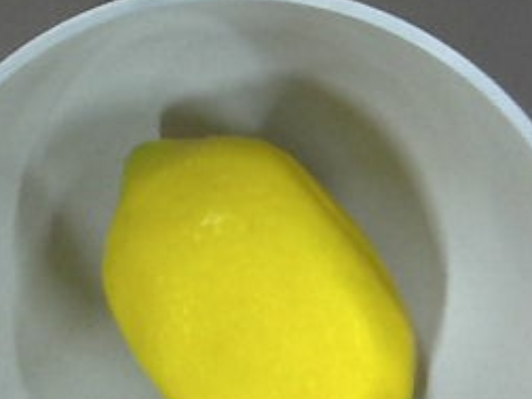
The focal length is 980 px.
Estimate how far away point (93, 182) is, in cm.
26.8
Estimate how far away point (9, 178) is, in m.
0.236
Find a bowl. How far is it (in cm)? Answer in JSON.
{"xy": [237, 3], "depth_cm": 19.4}
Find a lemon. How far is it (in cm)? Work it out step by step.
Location: (258, 305)
Edge pixels: (158, 391), (363, 235)
Span in pixels = √((363 - 158)² + (391 - 235)²) = 258 px
Actual span ≈ 5.8 cm
Distance = focal length · actual span / span in pixels = 980 · 5.8 / 258 = 22.0 cm
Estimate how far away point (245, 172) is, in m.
0.219
